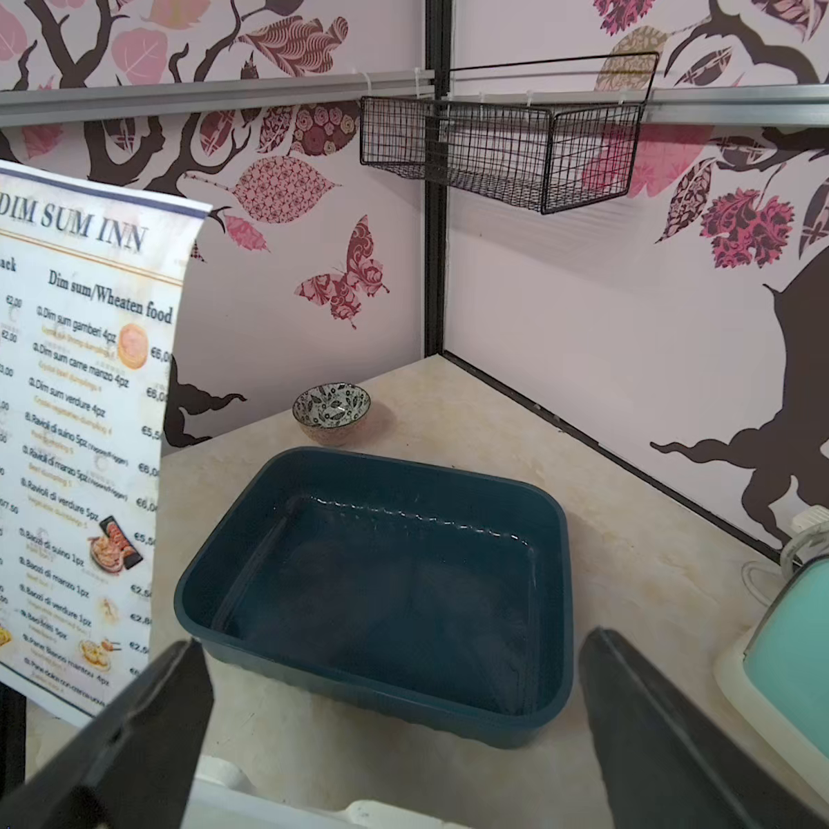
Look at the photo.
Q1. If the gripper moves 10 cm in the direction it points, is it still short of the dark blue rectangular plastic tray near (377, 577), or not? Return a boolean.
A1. true

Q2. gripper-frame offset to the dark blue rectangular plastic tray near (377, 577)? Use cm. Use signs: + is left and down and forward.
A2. (2.3, 30.3, 31.2)

